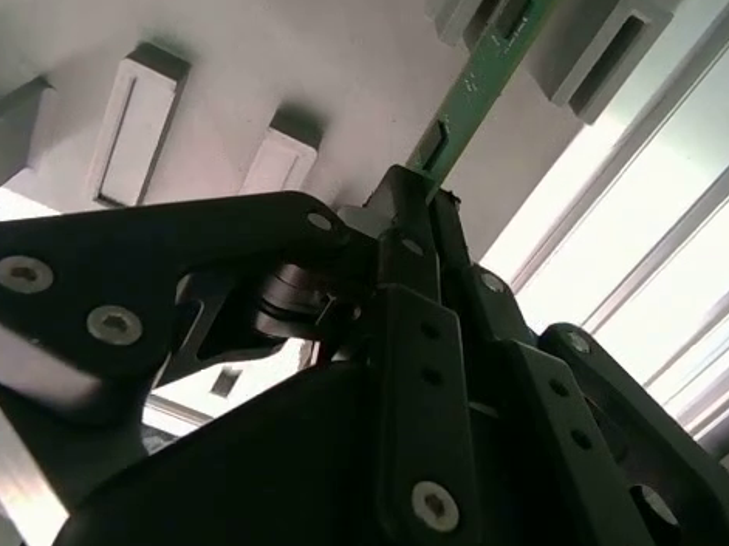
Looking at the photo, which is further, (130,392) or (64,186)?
(64,186)

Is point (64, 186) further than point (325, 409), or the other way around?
point (64, 186)

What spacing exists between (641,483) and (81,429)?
0.280ft

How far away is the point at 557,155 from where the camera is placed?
0.670 feet

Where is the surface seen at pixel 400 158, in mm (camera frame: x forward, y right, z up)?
(205, 12, 39)

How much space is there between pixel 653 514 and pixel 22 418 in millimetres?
88

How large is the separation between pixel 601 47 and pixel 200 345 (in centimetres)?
13.0

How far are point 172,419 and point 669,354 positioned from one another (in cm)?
22.7

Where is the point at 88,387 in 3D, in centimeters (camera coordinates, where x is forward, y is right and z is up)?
(6.8, -3.0, -1.2)

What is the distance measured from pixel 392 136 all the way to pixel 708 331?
0.519 ft

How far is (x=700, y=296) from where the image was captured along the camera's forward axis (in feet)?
0.791

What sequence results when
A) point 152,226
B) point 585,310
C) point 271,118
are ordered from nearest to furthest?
point 152,226
point 271,118
point 585,310

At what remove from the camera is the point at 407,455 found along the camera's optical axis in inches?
2.72

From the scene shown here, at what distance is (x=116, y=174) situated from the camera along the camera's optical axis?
0.673ft

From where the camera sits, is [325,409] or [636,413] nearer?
[325,409]

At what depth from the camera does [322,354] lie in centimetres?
11.4

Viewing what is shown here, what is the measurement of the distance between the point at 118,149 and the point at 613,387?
16.5 cm

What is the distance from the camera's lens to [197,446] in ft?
0.225

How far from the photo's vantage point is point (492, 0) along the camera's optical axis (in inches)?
6.35

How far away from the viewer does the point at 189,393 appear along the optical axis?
28.8 cm

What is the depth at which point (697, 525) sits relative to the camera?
92 mm

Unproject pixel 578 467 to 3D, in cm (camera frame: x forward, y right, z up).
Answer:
(7.8, 2.7, -2.5)

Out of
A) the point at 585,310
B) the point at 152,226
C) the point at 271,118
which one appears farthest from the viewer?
the point at 585,310
